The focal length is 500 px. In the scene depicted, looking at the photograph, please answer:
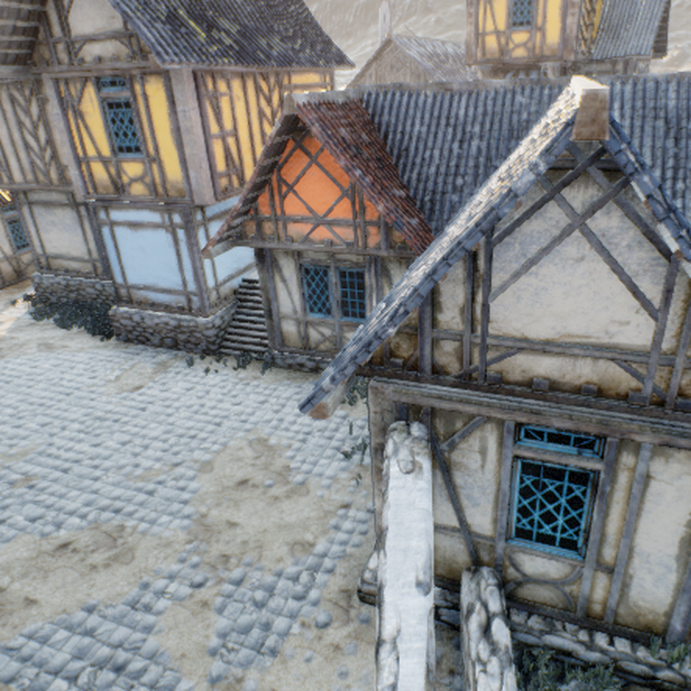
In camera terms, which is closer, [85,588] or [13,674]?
[13,674]

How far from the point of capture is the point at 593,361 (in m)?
4.81

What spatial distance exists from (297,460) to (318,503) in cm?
118

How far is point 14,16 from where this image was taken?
420 inches

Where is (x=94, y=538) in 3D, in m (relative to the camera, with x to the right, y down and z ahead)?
(-4.00, 3.06, 8.71)

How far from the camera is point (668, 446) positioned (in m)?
4.66

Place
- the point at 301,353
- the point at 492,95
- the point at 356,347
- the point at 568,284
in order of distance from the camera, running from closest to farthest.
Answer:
the point at 568,284, the point at 356,347, the point at 492,95, the point at 301,353

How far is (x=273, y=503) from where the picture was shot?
899 cm

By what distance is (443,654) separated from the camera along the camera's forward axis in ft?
21.5

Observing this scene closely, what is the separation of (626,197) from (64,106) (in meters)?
13.0

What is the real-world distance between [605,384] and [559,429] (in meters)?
0.66

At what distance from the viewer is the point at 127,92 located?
1125cm

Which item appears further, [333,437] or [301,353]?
[301,353]

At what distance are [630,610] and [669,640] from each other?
20.5 inches

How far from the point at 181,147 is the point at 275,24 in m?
6.14

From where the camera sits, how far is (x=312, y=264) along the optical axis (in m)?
11.2

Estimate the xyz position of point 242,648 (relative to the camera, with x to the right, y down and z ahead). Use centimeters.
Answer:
(-128, 384, 690)

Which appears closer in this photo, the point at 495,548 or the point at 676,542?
the point at 676,542

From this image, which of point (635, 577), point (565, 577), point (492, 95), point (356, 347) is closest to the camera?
point (356, 347)

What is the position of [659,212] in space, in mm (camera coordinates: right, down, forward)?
(2192, -927, 3256)

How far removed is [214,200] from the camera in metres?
12.1

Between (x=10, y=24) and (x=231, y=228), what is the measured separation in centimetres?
652

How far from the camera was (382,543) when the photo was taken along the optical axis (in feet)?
14.7
